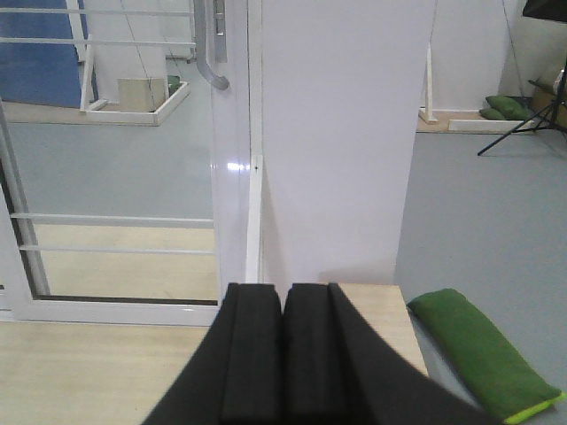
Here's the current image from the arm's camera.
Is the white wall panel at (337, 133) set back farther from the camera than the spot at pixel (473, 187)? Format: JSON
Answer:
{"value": false}
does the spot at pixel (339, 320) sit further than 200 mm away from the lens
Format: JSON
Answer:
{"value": false}
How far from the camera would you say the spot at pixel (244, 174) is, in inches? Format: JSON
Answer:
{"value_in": 46.1}
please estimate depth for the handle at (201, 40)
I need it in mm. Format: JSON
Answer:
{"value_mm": 985}
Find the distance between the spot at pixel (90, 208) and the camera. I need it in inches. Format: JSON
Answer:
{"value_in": 48.8}
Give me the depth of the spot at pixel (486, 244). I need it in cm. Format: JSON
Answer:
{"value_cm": 186.8}
